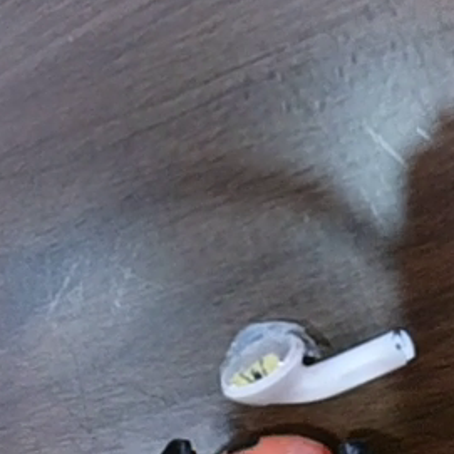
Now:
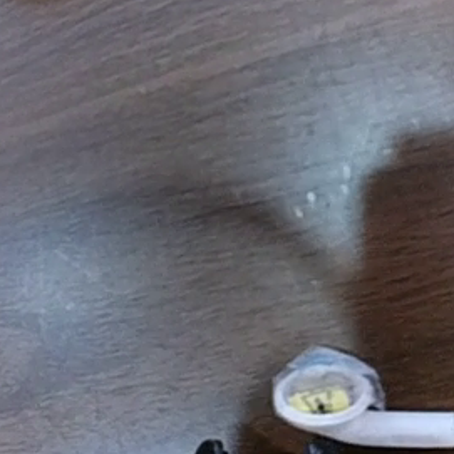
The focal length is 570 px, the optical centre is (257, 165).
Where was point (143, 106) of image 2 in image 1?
[72, 52]
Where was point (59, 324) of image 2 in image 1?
[18, 260]
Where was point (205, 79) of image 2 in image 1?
[121, 19]
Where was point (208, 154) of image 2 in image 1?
[127, 83]
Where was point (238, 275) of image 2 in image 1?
[161, 187]
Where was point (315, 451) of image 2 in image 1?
on the gripper
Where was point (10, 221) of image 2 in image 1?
out of view
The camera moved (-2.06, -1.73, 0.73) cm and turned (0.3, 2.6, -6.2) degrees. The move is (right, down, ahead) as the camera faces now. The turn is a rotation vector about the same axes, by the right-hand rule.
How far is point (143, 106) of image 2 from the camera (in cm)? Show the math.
Same point in image 1: (72, 52)
Lens distortion: too large to triangulate
Estimated depth ~ 11.1 cm
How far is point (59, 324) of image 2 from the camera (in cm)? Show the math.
Same point in image 1: (18, 260)
Lens distortion: too large to triangulate
Estimated depth ~ 11.2 cm
